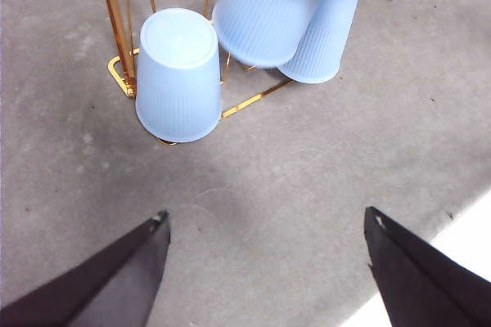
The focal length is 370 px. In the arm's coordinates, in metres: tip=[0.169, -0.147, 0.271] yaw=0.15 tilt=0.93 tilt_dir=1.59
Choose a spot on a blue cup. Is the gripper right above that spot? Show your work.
Blue cup: at (178, 104)
Going straight down, the gripper lands at: (223, 313)
Gap right in the image ≈ -0.051 m
Gap up in the image ≈ 0.141 m
Image right, in the arm's axes = (cos(yaw), sin(yaw)) = (cos(0.15), sin(0.15)) = (0.989, 0.149)
Image up, in the arm's axes = (-sin(yaw), cos(yaw)) = (-0.149, 0.989)
Move = gap right · image right + gap up · image up = -0.051 · (0.989, 0.149) + 0.141 · (-0.149, 0.989) = (-0.071, 0.132) m
New position = tip + move = (0.169, -0.147) + (-0.071, 0.132) = (0.098, -0.015) m
Distance to move = √((-0.071)² + 0.132²) = 0.150 m
Lined up (within 0.02 m)? 0.150 ≥ 0.02, so no
